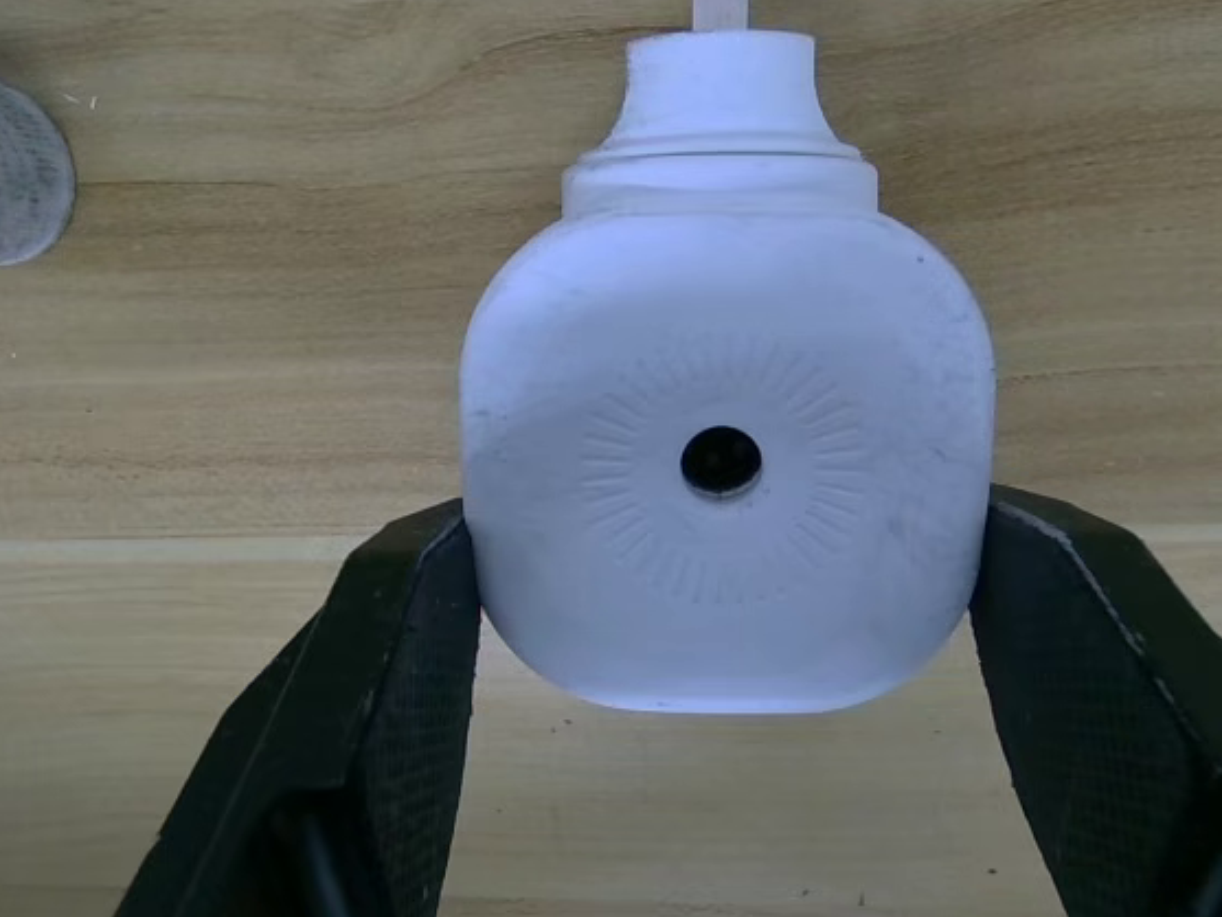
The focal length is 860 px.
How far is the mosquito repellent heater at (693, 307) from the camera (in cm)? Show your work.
Real size ≈ 5.0 cm
Edges: (479, 307), (977, 307)
Apparent size = 977 - 479 = 498 px
Distance from the camera = focal length · real size / apparent size = 860 · 5.0 / 498 = 8.6 cm
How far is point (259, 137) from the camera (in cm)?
12.1
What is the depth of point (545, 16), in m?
0.12
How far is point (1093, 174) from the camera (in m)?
0.12
